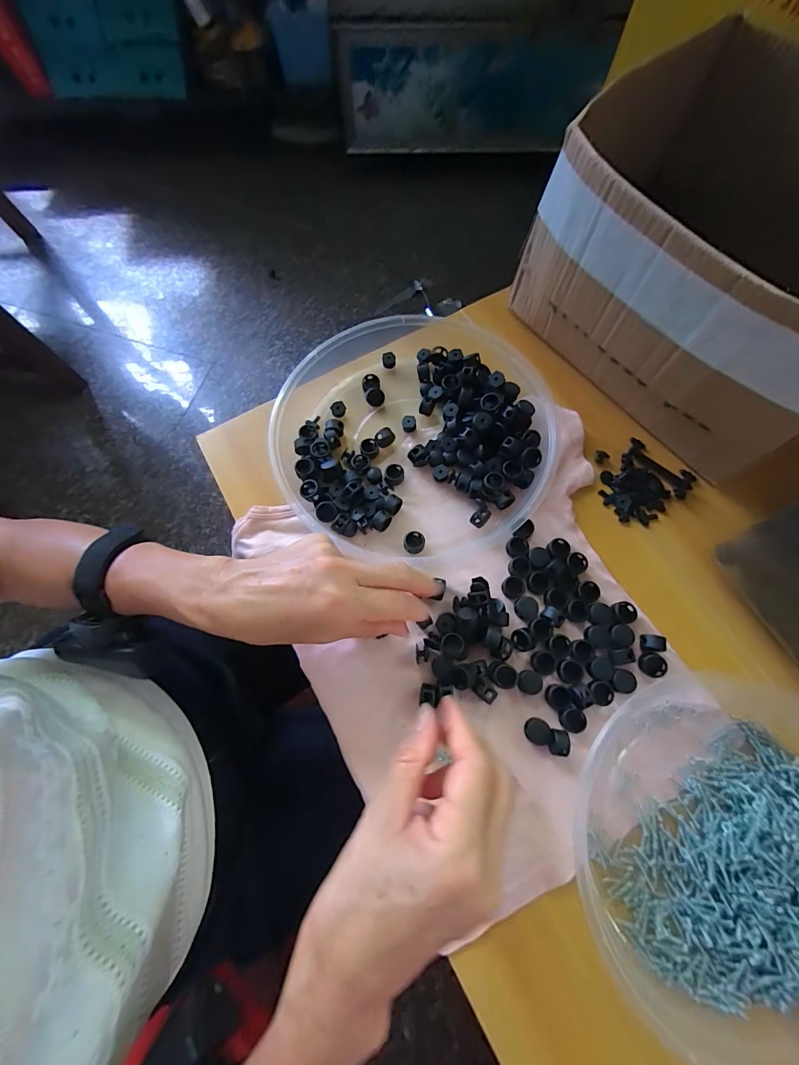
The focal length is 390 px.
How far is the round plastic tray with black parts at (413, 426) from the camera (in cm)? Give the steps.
Edges: (267, 440), (557, 440)
True span ≈ 25.7 cm
Apparent span = 557 - 267 = 290 px
Depth = focal length · true span / apparent span = 390 · 25.7 / 290 = 34.6 cm
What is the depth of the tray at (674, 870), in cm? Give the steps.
Edges: (691, 675), (689, 1064)
True span ≈ 24.4 cm
Apparent span = √((691 - 689)² + (1064 - 675)²) = 389 px
Depth = focal length · true span / apparent span = 390 · 24.4 / 389 = 24.5 cm
